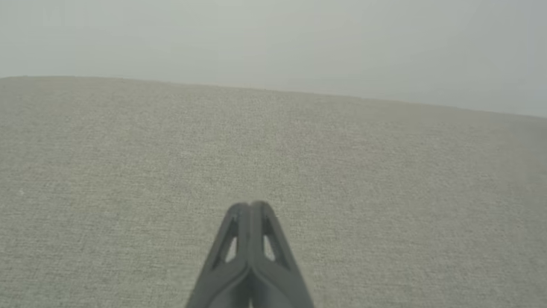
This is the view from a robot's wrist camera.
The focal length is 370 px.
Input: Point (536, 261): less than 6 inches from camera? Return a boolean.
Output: False
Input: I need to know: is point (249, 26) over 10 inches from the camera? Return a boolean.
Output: True
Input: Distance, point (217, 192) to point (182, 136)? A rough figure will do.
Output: About 4 inches.
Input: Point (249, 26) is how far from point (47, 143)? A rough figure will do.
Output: About 16 inches.
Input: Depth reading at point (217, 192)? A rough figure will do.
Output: About 11 inches.
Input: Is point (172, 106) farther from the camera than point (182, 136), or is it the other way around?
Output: Point (172, 106).
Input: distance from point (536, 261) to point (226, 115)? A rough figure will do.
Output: About 12 inches.
